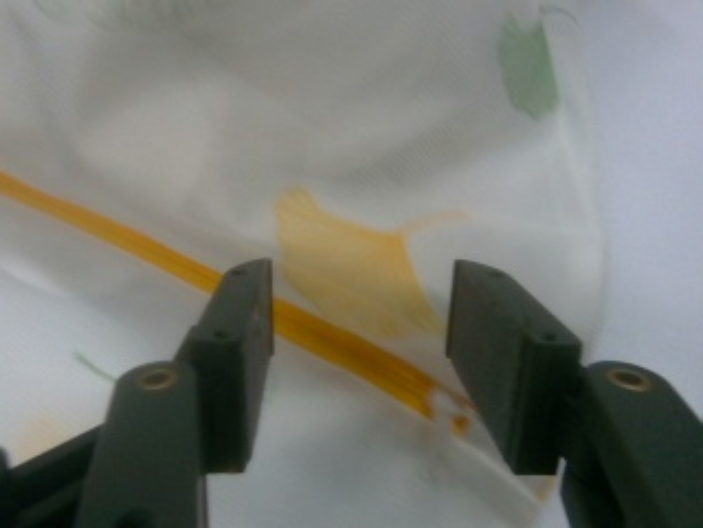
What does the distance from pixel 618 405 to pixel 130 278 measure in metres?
0.124

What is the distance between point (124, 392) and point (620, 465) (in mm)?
62

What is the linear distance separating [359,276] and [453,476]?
6.3 centimetres

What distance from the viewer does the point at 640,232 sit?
0.194 meters

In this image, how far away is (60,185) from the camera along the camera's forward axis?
0.507 ft

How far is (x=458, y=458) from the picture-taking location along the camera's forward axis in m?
0.137

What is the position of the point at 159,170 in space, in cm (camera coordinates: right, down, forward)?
(-6.1, -3.0, 14.8)

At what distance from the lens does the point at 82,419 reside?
0.136 m

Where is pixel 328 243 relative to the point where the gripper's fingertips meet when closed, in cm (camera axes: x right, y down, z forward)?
(-0.8, -1.3, 2.7)

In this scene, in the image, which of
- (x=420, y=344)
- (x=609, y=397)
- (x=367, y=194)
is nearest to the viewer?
(x=609, y=397)

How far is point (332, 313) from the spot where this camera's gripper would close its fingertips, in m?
0.030

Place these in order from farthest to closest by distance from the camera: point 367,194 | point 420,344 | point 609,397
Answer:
point 367,194
point 420,344
point 609,397

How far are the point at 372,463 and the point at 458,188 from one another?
0.093m

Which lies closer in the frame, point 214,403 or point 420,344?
point 214,403

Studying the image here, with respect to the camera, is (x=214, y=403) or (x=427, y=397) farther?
(x=427, y=397)

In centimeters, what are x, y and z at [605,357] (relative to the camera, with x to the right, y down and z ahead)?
(8.5, 3.1, 16.6)

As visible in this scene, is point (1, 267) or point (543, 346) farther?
point (1, 267)

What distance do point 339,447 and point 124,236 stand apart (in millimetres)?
92

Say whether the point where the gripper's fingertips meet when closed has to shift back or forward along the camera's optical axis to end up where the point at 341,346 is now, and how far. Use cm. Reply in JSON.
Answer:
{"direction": "forward", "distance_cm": 2.7}

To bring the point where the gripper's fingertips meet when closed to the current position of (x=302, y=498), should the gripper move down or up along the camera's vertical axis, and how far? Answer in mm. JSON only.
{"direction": "down", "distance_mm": 59}

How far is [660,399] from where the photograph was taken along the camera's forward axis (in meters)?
0.065

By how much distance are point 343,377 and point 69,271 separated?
3.66 inches

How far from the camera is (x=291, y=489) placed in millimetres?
134

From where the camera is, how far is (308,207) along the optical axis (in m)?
0.150

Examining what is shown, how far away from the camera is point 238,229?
143 mm

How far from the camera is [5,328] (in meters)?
0.147

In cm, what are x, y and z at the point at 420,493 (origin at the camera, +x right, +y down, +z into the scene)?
(2.0, 6.6, 13.8)
